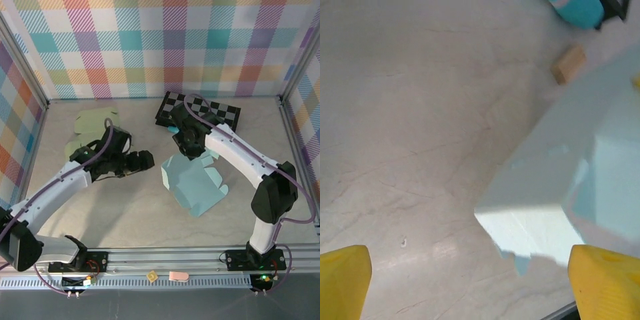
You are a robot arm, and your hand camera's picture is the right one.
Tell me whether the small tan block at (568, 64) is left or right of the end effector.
Right
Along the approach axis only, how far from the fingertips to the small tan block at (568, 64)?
Approximately 0.318 metres
